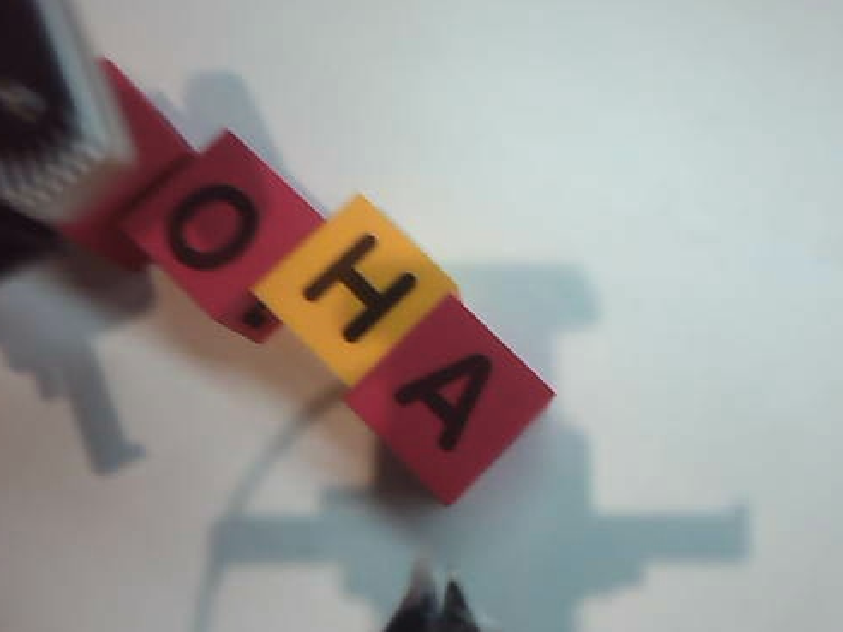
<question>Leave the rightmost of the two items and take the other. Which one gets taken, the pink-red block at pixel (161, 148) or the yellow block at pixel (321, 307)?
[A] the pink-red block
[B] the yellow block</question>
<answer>[A] the pink-red block</answer>
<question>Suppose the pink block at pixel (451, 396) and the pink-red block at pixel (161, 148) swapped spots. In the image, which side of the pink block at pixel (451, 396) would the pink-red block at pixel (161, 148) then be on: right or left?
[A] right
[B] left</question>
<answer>[A] right</answer>
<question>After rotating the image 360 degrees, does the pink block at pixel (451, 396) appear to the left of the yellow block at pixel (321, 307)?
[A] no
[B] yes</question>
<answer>[A] no</answer>
